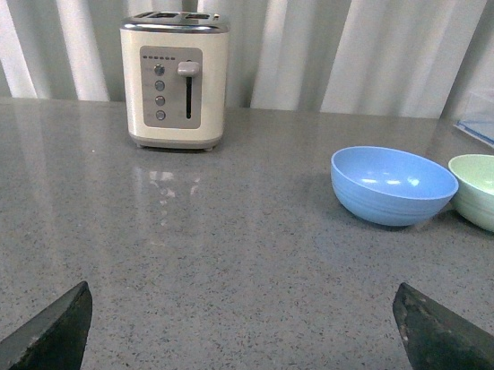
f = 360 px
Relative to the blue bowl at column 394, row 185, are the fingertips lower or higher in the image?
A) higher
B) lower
B
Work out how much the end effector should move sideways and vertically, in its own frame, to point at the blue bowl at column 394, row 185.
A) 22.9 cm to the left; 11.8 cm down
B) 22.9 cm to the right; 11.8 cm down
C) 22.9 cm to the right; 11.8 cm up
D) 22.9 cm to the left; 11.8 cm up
B
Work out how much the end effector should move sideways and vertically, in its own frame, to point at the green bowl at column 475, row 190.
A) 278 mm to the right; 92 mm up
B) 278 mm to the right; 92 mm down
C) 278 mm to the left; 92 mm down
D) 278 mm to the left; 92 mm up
B
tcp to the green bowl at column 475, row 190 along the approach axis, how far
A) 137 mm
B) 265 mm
B
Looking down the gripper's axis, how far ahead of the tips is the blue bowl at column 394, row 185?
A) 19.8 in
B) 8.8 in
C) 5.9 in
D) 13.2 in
D
